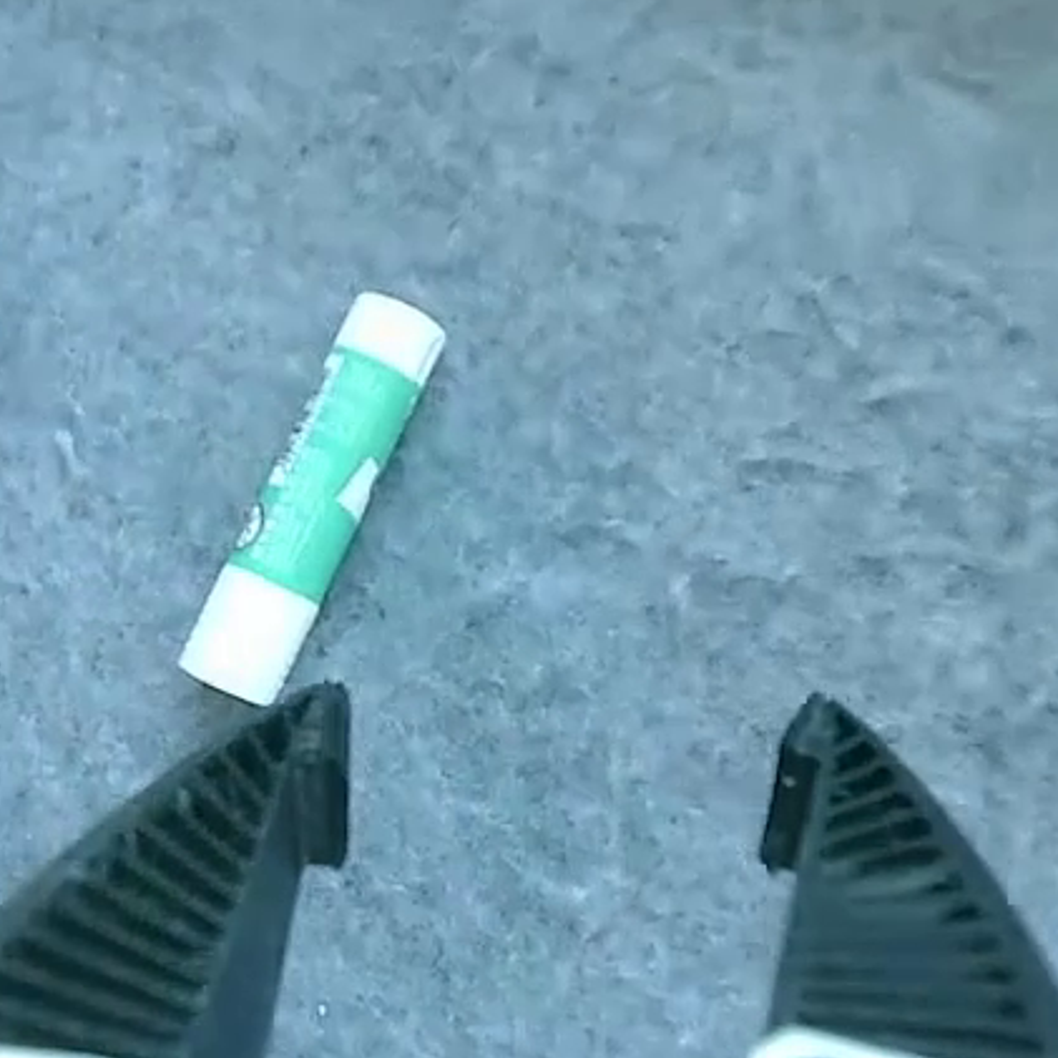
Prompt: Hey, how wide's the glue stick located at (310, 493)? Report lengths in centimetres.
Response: It's about 1.9 cm across.

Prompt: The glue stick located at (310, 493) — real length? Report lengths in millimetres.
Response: Approximately 81 mm.

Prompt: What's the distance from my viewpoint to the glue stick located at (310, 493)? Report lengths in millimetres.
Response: Somewhere near 214 mm.

